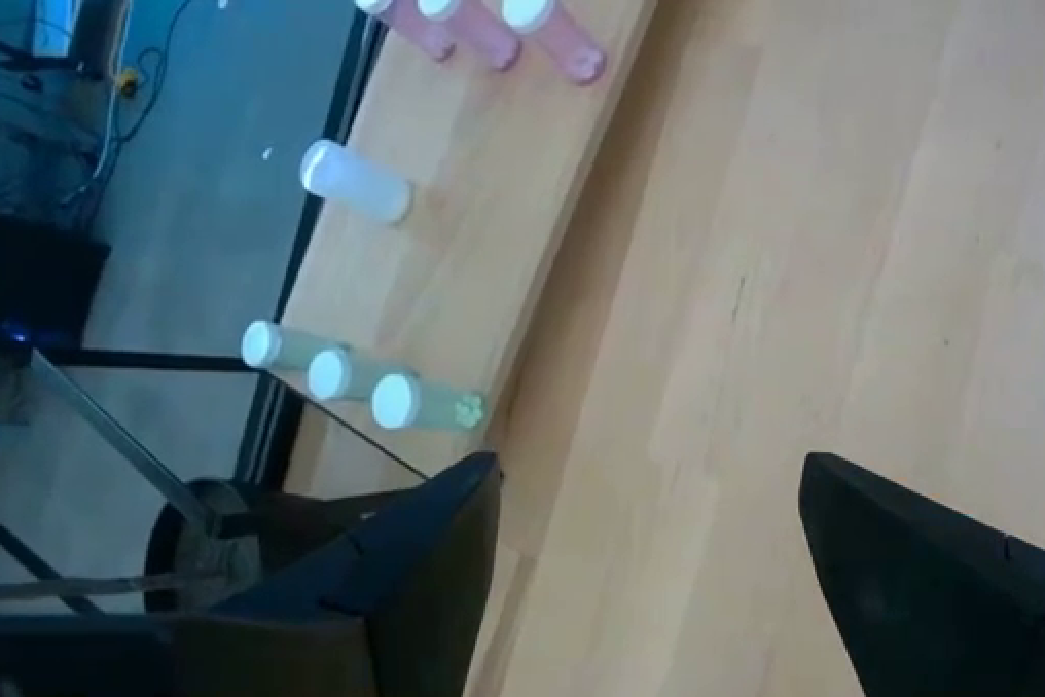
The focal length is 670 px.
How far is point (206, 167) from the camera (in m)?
2.233
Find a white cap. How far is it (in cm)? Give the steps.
Pixel: (398, 393)
Opposite edges: (397, 375), (397, 428)
Apparent size = 428 − 375 = 53 px
True size ≈ 2.6 cm
Distance from the camera = focal length × true size / apparent size = 670 × 2.6 / 53 = 32.9 cm
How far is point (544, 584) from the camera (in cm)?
39.2
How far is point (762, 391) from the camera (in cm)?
34.4
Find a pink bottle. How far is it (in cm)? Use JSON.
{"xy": [433, 44], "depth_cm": 42.1}
